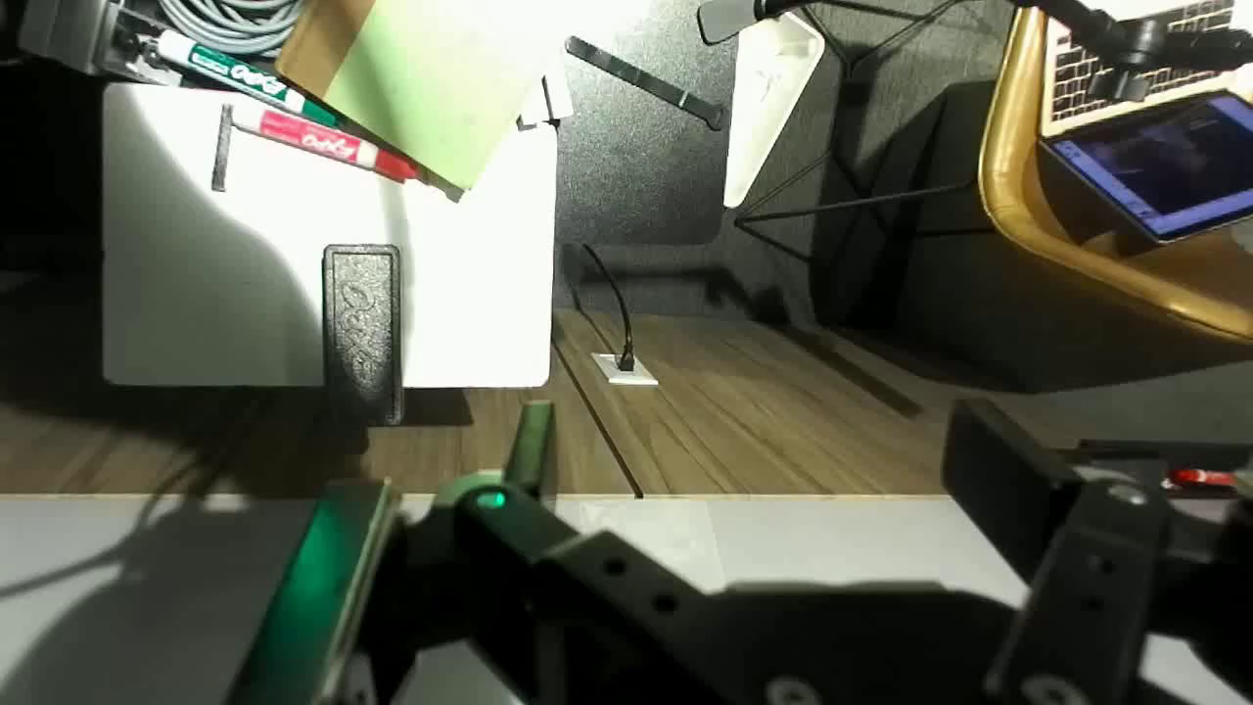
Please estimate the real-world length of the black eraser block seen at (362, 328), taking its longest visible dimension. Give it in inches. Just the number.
4.9
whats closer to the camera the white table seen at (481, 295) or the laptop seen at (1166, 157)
white table
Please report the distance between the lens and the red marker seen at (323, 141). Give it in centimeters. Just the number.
48.3
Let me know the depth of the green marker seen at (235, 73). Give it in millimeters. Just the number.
468
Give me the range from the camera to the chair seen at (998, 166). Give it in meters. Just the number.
0.871
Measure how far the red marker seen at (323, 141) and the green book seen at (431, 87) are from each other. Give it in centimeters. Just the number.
8.3
